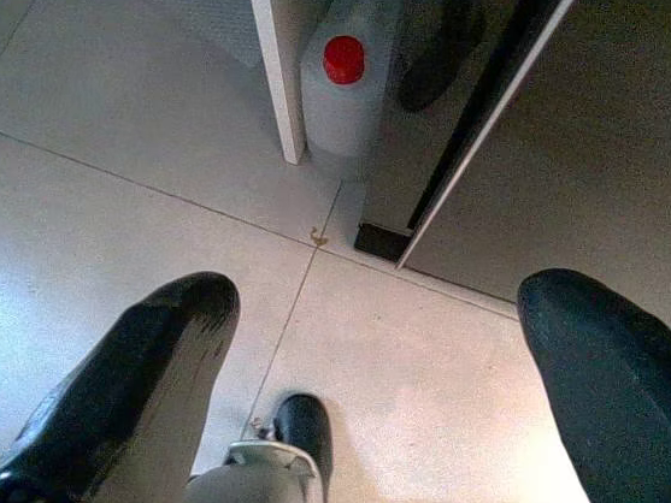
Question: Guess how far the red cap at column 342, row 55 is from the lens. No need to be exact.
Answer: 0.47 m, roughly.

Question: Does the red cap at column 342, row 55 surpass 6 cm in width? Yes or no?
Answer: no

